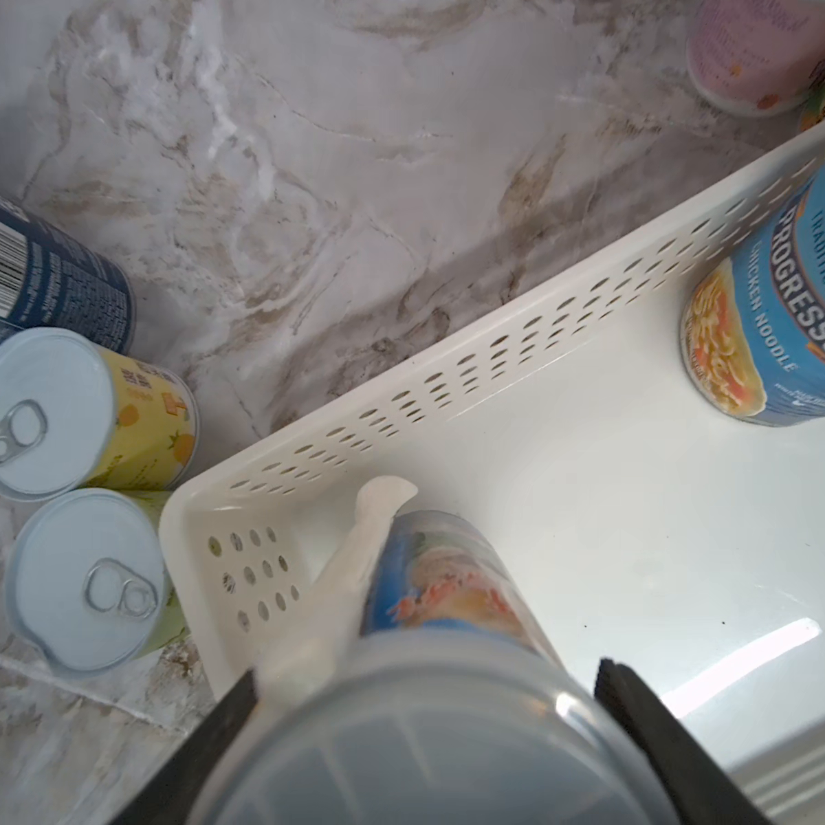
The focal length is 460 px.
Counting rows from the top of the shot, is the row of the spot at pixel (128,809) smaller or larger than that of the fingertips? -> larger
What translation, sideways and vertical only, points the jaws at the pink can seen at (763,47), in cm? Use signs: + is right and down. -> [+15.3, -13.9]
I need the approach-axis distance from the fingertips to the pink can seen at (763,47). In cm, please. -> 20.6
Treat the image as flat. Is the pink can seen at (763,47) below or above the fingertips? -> above
